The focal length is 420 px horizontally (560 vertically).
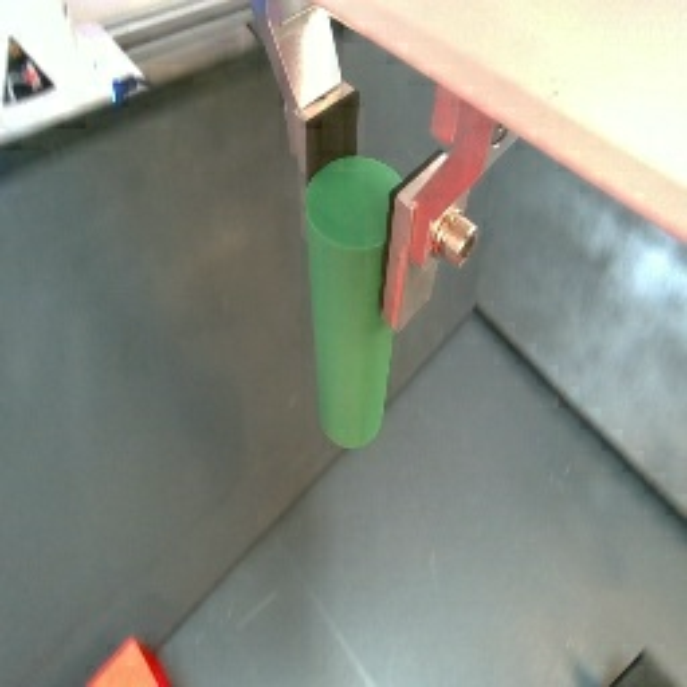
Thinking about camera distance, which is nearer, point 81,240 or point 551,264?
point 81,240

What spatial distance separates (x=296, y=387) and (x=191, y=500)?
0.088 m

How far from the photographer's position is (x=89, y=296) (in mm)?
219

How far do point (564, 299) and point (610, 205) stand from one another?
7.3 cm

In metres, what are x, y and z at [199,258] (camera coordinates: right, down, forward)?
(-0.081, -0.039, 0.251)

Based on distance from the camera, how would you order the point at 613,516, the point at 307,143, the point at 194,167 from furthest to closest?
1. the point at 613,516
2. the point at 194,167
3. the point at 307,143

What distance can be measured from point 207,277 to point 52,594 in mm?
152

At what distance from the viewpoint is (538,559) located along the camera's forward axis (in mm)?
314

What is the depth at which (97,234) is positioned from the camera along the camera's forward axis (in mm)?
219

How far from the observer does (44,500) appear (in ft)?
0.700

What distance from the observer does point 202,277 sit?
253mm

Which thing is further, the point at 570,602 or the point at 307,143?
the point at 570,602

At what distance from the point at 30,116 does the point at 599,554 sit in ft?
1.649

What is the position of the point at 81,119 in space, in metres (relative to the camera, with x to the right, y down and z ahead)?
(-0.132, -0.089, 0.217)

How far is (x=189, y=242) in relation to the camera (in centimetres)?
24.6

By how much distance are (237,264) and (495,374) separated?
250 millimetres

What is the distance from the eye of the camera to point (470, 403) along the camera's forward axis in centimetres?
37.0

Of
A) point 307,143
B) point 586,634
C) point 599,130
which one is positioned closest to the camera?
point 599,130

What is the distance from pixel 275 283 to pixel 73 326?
0.388 ft

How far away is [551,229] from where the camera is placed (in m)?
0.387

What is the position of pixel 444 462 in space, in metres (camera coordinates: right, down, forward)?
(0.088, 0.071, 0.341)

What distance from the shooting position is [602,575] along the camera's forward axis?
0.314 metres

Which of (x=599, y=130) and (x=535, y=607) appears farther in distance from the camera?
(x=535, y=607)
